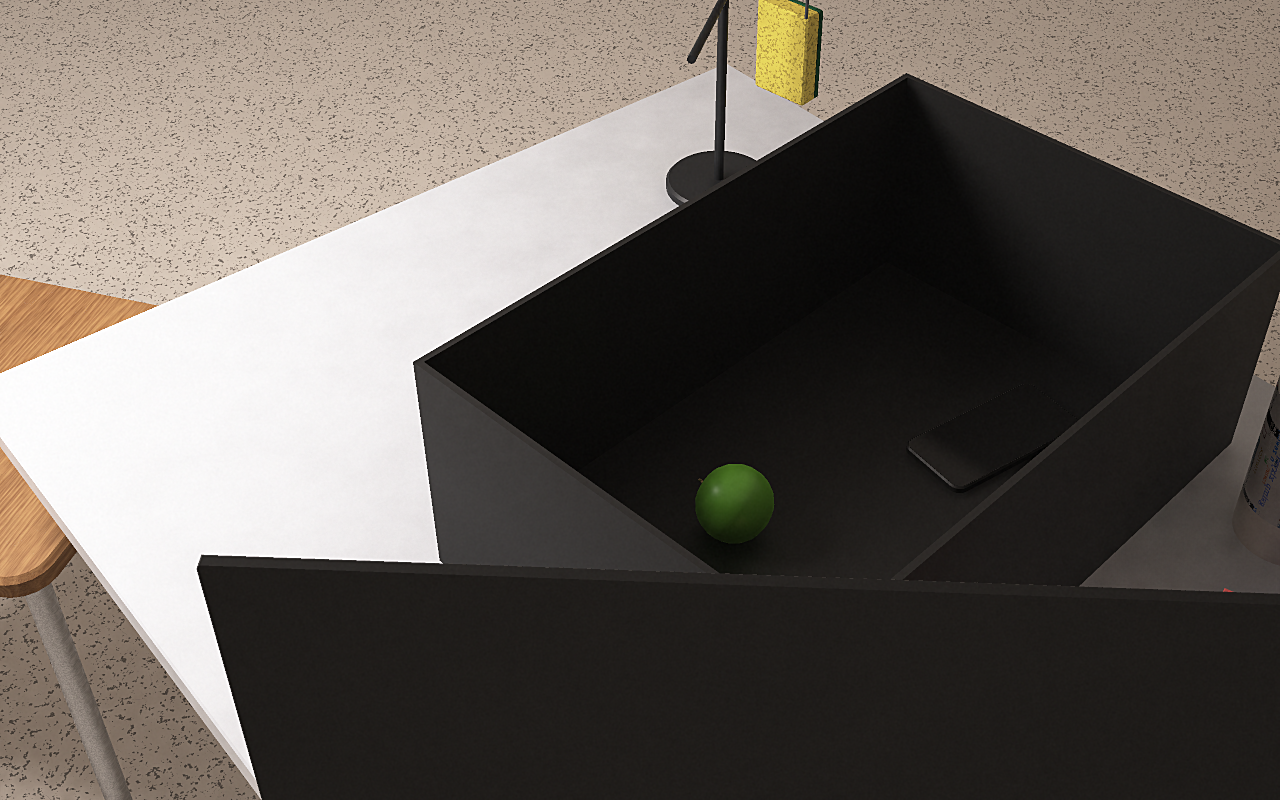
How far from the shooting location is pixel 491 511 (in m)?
1.236

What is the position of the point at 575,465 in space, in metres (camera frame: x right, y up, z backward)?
(-0.057, -0.058, -1.425)

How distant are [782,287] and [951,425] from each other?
0.211 meters

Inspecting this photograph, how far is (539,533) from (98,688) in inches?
42.59

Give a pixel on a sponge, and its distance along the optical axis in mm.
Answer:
(789,49), 1702 mm

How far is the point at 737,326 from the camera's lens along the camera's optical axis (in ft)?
4.957

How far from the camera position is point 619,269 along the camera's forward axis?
133.3cm

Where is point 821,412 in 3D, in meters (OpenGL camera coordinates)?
(0.169, -0.012, -1.488)

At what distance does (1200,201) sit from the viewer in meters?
2.835

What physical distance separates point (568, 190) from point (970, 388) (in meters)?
0.519

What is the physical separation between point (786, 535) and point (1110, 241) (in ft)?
1.310

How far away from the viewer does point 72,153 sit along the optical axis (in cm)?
298.5

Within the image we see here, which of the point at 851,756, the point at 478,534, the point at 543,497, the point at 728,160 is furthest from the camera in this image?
the point at 728,160

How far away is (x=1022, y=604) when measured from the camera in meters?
0.655

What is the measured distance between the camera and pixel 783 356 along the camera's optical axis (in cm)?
154.9

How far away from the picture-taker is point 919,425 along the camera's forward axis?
1.473 m

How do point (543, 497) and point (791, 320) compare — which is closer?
point (543, 497)

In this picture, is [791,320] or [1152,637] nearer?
[1152,637]
